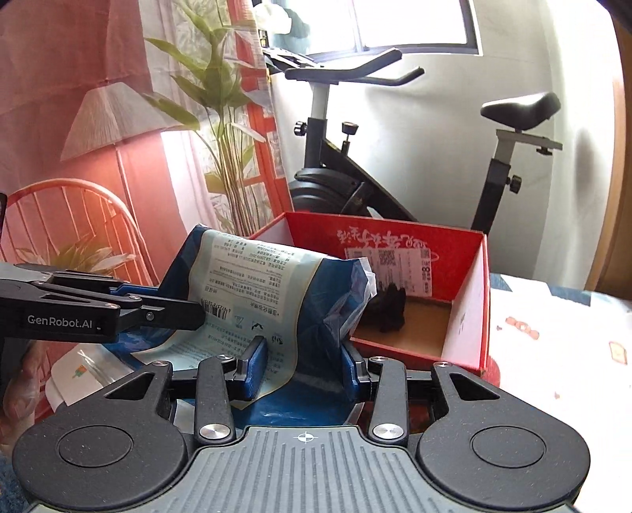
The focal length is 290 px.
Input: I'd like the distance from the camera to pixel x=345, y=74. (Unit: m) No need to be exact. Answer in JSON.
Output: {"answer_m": 0.55}
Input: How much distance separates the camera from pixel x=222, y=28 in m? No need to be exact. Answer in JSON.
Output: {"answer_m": 0.54}
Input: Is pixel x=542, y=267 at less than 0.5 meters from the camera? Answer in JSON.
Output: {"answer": false}
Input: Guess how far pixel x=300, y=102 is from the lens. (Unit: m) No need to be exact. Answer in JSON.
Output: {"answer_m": 1.10}
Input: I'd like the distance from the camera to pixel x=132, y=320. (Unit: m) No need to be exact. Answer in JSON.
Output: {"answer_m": 0.13}
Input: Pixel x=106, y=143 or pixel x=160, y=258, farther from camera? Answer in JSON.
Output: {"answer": "pixel x=160, y=258"}
